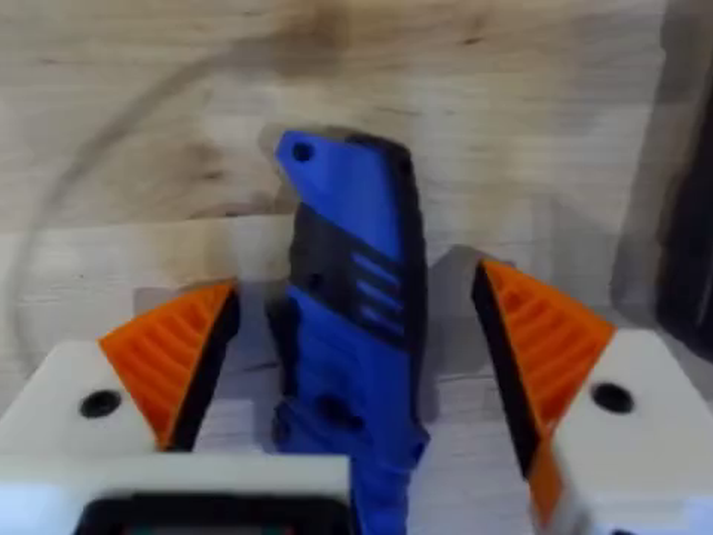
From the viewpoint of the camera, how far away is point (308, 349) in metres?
0.18

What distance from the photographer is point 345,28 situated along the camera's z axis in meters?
0.19

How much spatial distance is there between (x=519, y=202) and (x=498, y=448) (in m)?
0.10

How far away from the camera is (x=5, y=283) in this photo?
0.20 metres

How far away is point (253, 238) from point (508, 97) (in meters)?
0.11

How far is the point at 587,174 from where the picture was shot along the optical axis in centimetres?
21.5

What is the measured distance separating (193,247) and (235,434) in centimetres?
7.8

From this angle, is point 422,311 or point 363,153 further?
point 422,311

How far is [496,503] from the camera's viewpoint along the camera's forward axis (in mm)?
239

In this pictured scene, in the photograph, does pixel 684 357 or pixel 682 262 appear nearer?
pixel 682 262

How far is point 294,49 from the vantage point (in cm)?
19.3

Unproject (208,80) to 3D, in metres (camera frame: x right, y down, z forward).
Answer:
(-0.053, -0.067, 0.192)

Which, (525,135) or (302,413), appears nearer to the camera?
(302,413)

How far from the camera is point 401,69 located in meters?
0.20

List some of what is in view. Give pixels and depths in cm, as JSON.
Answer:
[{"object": "screwdriver", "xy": [351, 297], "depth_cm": 17.7}]

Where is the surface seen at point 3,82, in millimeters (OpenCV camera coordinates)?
(-123, -65, 184)

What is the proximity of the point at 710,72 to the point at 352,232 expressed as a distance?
0.15 m

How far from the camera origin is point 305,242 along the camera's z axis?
180mm
